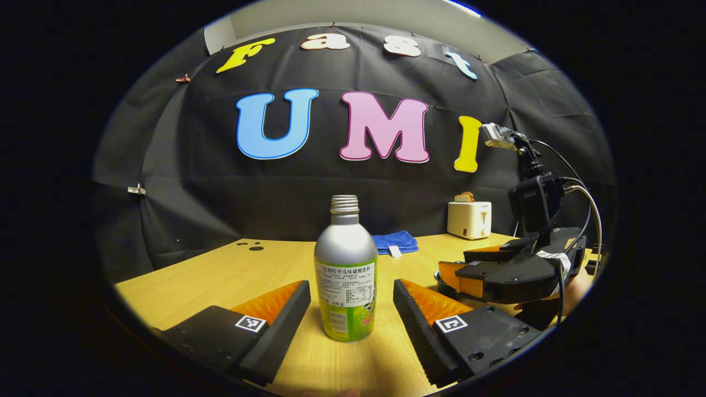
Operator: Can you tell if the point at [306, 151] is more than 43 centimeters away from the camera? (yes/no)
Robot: Yes.
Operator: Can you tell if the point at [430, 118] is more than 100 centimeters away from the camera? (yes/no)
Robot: No.
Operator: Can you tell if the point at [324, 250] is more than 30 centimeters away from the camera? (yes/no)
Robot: No.
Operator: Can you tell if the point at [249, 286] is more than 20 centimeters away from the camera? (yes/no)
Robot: Yes.
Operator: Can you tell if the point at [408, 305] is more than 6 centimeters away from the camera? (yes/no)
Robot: Yes.
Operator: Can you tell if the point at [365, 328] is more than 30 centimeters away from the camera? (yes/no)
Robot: No.
